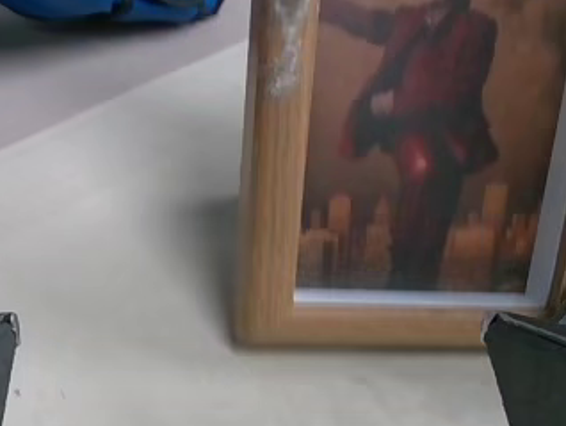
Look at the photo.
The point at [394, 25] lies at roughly 209 mm from the camera.
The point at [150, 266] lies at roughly 242 mm from the camera.
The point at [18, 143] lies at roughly 305 mm from the camera.
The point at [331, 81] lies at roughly 208 mm from the camera.
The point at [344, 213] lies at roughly 214 mm from the camera.
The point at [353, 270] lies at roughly 217 mm from the camera.
